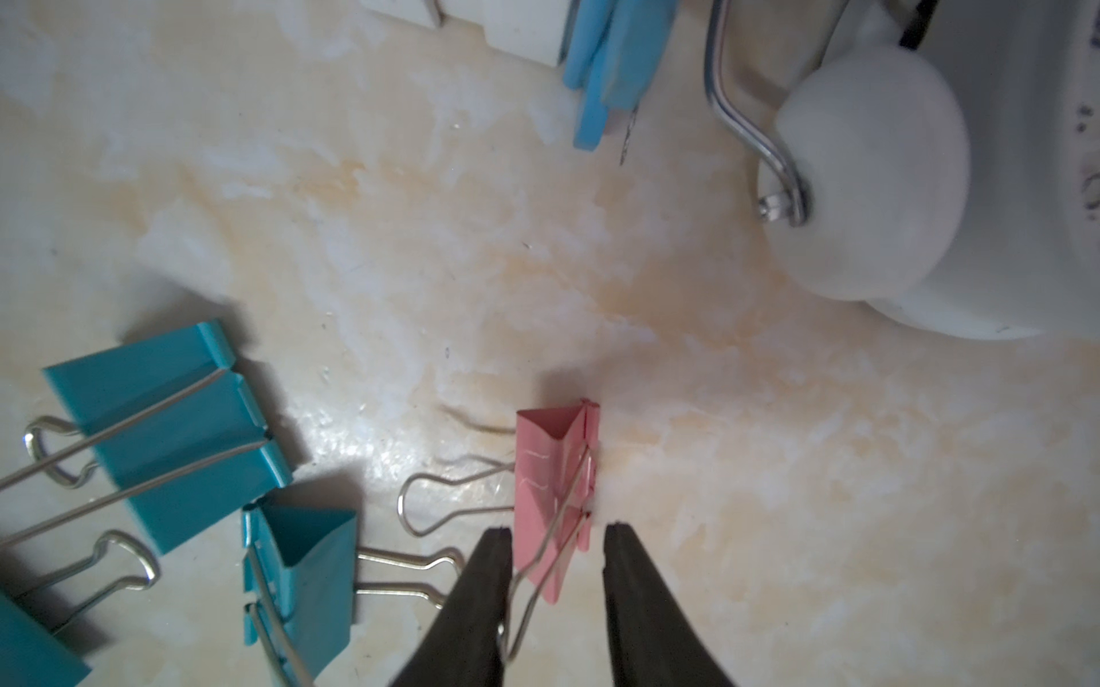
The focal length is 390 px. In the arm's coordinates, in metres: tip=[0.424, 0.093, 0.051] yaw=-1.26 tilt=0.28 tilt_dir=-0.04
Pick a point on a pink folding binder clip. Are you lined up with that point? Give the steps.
Pink folding binder clip: at (554, 476)
Where the gripper would land: (551, 526)
Offset right in the image ≈ 0.001 m
Offset up in the image ≈ 0.013 m
Image right, in the arm's axes = (cos(yaw), sin(yaw)) = (cos(-1.26), sin(-1.26)) = (0.306, -0.952)
Image up, in the arm's axes = (-sin(yaw), cos(yaw)) = (0.952, 0.306)
Move = offset right * image right + offset up * image up = 0.001 * (0.306, -0.952) + 0.013 * (0.952, 0.306) = (0.013, 0.003) m
New position = tip + move = (0.424, 0.093) + (0.013, 0.003) = (0.437, 0.096) m
Length of the move = sqrt(0.013^2 + 0.003^2) = 0.013 m
Lined up (within 0.02 m)? 0.013 < 0.02, so yes
